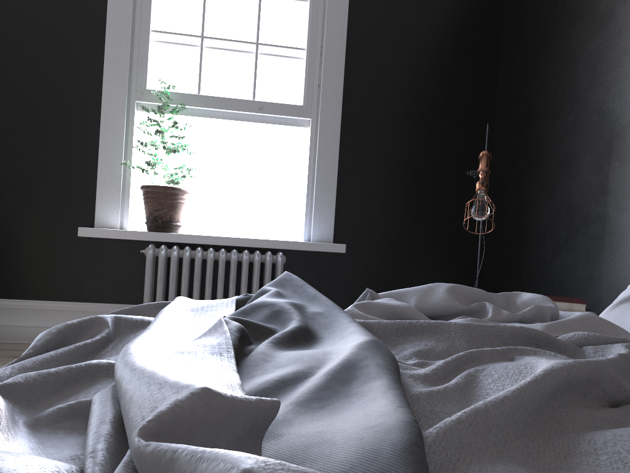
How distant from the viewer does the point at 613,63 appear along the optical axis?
3305 millimetres

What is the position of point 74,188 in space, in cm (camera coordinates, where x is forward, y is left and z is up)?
(422, 186, 45)

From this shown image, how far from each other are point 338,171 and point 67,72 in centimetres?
224

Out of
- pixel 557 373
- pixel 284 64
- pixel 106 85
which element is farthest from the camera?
pixel 284 64

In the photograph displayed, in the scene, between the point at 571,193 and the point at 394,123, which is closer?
the point at 571,193

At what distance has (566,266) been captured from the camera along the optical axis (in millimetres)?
3638

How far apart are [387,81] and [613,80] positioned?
71.1 inches

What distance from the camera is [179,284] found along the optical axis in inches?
172

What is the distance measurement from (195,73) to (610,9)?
290 cm

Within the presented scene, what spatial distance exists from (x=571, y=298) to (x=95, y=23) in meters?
3.88

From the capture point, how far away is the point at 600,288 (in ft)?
10.8

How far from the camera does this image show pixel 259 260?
4.09 metres

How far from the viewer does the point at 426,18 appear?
4.63m

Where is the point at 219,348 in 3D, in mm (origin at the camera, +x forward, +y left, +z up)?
(1012, 176, -187)

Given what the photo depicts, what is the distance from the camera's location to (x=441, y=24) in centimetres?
466

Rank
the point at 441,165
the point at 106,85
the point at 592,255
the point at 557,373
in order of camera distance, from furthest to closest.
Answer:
the point at 441,165
the point at 106,85
the point at 592,255
the point at 557,373

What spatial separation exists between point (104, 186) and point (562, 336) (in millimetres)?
3564

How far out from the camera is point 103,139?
4114 millimetres

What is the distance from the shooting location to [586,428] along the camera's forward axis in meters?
0.90

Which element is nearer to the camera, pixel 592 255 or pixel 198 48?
pixel 592 255

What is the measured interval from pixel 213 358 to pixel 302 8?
4.02m

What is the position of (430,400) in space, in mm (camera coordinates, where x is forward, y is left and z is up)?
(925, -196, -258)

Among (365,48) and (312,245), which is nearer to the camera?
(312,245)
